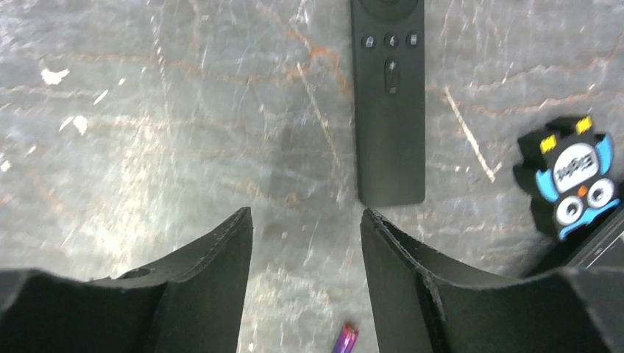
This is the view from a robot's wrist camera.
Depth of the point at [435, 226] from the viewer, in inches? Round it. 8 in
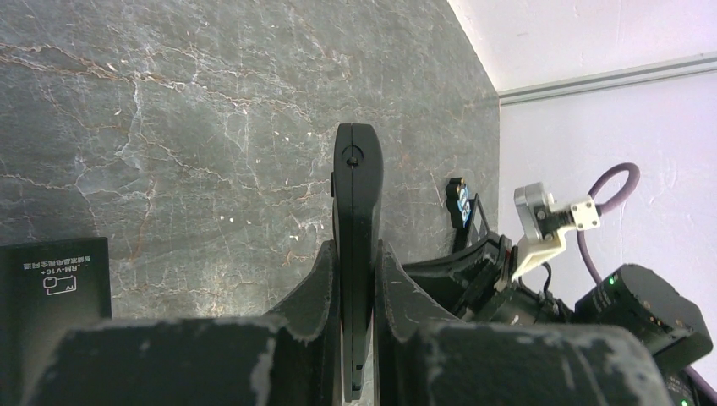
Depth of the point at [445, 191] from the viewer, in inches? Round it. 22 in
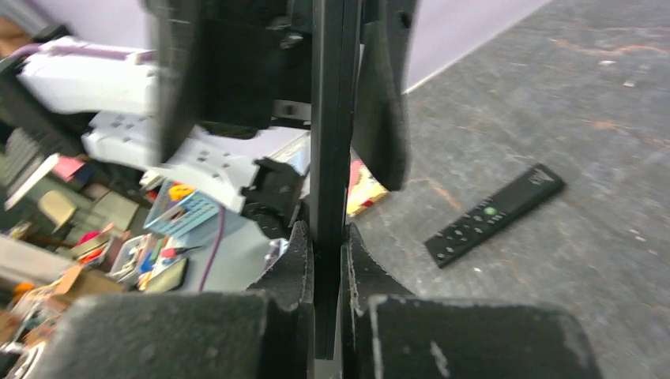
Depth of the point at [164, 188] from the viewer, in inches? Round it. 35 in
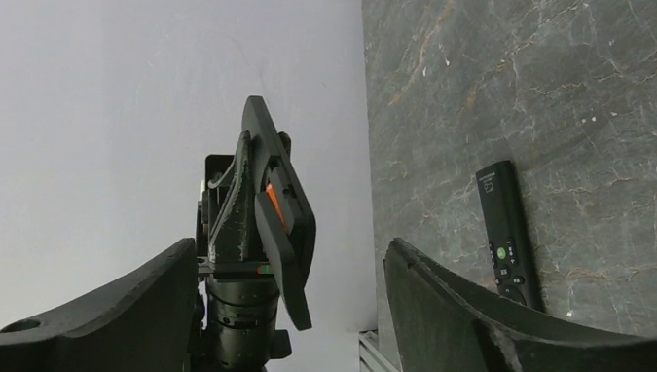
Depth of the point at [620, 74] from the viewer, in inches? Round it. 10 in
